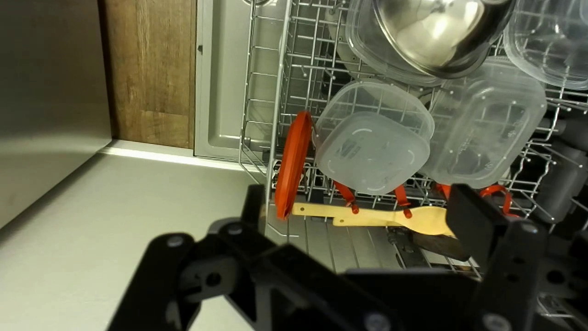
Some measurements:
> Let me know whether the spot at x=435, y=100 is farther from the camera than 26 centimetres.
yes
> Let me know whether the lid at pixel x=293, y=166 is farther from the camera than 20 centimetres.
yes
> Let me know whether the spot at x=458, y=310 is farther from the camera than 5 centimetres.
yes
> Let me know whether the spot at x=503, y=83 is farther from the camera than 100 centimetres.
no
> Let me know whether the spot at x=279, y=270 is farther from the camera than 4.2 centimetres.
yes
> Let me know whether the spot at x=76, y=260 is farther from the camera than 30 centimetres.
yes
